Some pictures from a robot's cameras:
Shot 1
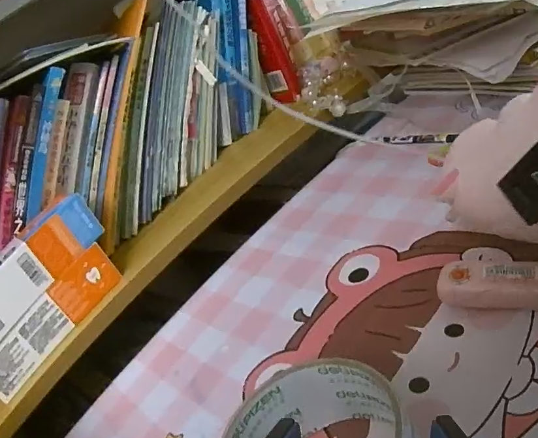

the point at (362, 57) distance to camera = 50.6 cm
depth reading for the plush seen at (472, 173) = 22.5 cm
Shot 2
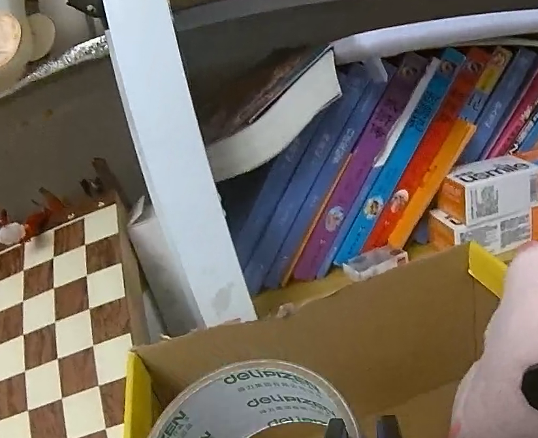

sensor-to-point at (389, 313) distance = 30.7 cm
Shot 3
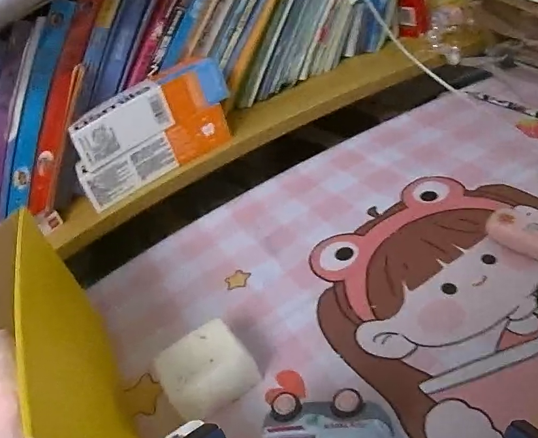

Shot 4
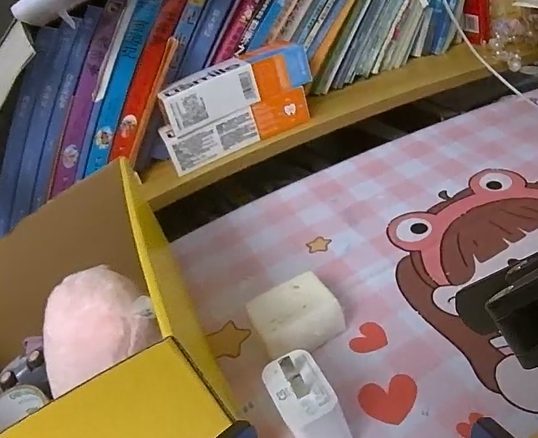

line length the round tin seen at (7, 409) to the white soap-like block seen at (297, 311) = 21.9 cm
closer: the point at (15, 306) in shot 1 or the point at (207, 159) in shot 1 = The point at (15, 306) in shot 1
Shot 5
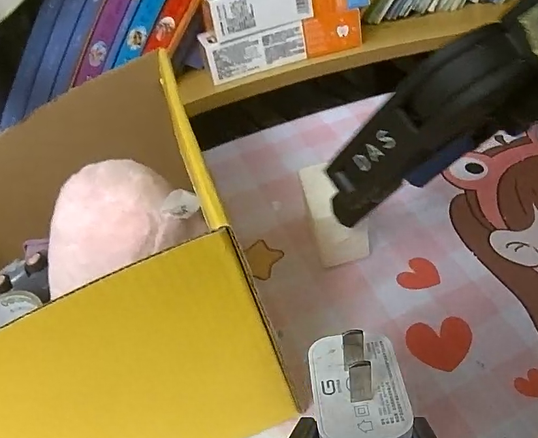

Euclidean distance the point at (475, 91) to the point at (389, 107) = 2.7 cm
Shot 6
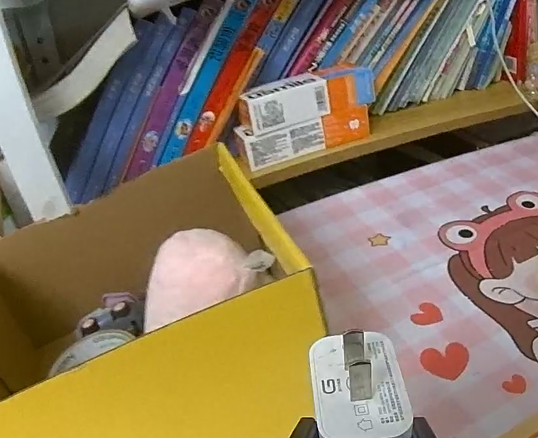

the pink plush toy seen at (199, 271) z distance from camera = 29.4 cm
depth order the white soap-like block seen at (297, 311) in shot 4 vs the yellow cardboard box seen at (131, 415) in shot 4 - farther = The white soap-like block
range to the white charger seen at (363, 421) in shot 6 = 11.6 cm
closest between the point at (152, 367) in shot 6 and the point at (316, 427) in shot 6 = The point at (316, 427) in shot 6
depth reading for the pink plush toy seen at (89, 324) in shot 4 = 24.0 cm
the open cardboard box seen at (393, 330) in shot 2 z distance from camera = 31.2 cm
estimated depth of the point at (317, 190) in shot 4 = 45.2 cm
